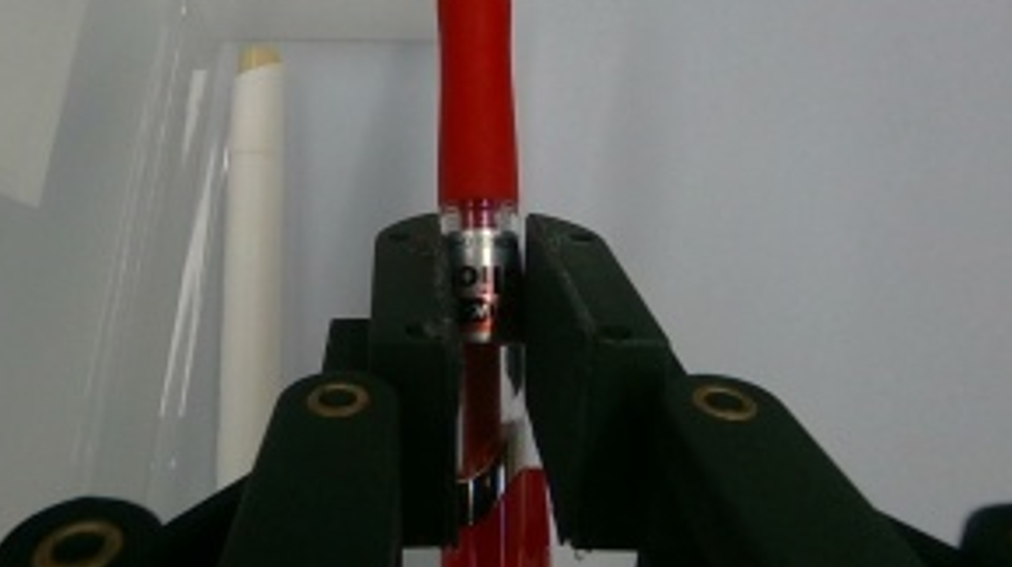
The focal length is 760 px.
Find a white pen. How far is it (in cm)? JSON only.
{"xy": [253, 267], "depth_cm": 16.4}
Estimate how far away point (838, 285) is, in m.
0.166
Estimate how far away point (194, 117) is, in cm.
19.1
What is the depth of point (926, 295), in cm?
16.4
